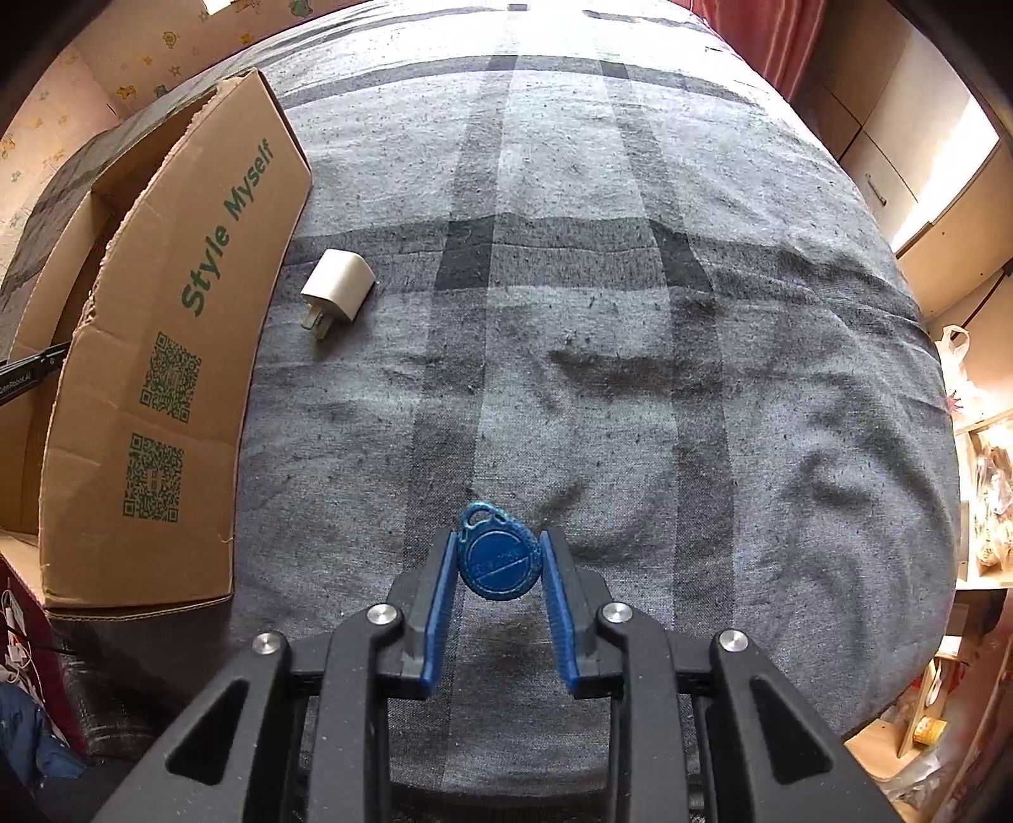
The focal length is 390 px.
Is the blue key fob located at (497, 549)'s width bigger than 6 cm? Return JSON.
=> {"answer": false}
